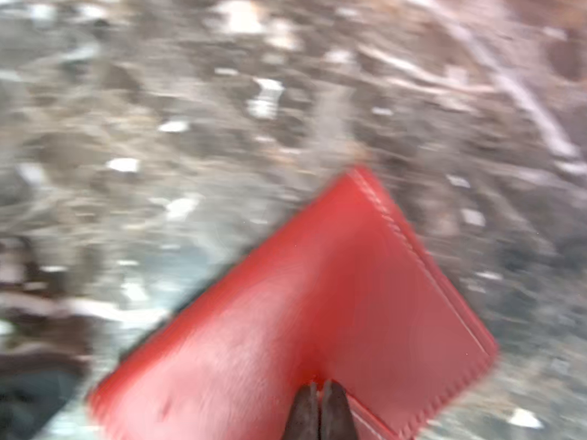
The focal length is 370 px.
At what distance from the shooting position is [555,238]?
124 millimetres

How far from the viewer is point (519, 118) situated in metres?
0.119

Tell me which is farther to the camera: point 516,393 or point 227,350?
point 516,393

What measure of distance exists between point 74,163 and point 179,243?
0.138ft

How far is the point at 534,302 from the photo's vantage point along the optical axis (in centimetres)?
12.6

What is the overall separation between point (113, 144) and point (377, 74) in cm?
9.0

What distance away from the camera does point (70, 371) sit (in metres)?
0.121

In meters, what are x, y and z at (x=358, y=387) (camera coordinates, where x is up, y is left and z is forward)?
(-0.045, -0.019, 0.108)

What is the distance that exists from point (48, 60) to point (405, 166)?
0.399 ft

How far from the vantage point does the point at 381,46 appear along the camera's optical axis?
4.64 inches

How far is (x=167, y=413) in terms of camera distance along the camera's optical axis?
11.2cm

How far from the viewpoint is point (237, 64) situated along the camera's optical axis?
119 millimetres

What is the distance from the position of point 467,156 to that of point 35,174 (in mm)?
144

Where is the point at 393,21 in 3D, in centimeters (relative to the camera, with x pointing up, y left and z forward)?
(6.2, -3.4, 11.7)

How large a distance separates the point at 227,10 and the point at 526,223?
0.122 meters

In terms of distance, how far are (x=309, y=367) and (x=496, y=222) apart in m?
0.078

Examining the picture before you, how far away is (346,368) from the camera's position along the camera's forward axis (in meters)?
0.108

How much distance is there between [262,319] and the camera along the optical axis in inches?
4.27

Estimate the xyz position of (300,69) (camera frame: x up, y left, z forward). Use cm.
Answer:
(4.7, -0.2, 11.9)
